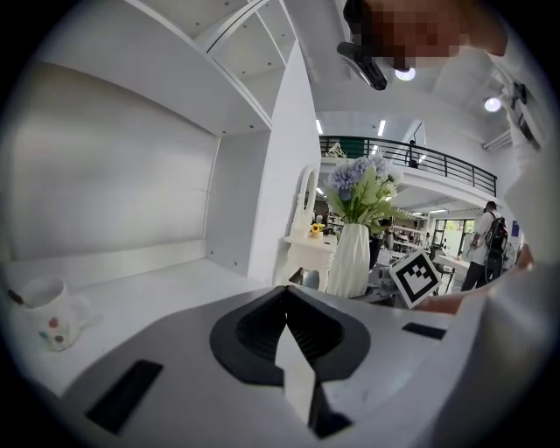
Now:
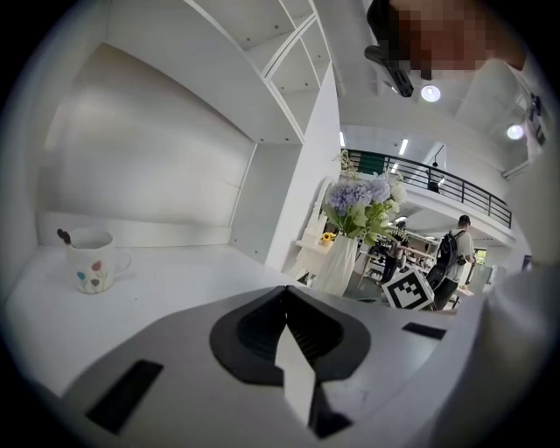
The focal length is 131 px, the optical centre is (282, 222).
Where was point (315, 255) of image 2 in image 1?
[306, 249]
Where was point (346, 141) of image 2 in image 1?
[324, 128]
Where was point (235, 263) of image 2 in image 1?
[213, 281]
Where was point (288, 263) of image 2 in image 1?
[279, 264]
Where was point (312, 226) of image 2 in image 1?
[299, 219]
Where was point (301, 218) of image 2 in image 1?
[286, 213]
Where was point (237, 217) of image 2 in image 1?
[210, 226]
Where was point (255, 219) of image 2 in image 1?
[229, 225]
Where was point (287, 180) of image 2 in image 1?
[257, 176]
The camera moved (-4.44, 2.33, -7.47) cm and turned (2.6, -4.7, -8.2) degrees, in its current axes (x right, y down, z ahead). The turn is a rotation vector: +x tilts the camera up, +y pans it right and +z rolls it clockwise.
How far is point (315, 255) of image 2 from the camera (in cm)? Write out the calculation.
Match in image 1: (306, 249)
Lens distortion: small
Without the rotation = (306, 249) rotated by (-2.6, 4.7, 8.2) degrees = (313, 260)
Parallax in y = 260 - 255 = 5 px, too small to triangulate
Estimated depth ≈ 118.2 cm
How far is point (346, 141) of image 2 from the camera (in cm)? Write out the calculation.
Match in image 1: (324, 128)
Lens distortion: too large to triangulate
Estimated depth ≈ 432.1 cm
